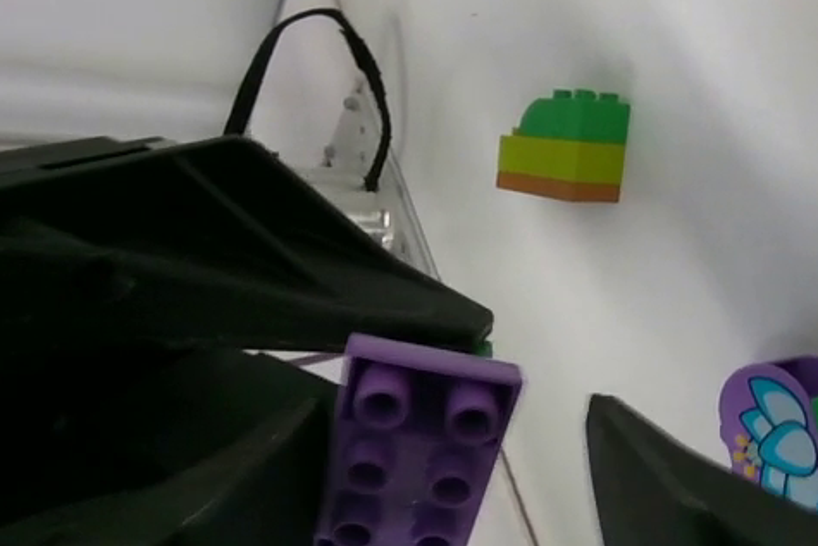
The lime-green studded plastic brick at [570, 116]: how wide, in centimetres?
2.3 centimetres
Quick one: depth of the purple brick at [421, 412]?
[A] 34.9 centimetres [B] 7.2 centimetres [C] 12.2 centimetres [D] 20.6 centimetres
C
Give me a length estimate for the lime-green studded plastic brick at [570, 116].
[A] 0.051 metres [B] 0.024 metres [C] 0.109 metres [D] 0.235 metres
A
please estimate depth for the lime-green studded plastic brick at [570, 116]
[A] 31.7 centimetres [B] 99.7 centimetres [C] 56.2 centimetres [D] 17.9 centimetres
A
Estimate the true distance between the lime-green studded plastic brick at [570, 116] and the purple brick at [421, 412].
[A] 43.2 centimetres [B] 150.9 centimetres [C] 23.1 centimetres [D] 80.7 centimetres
C
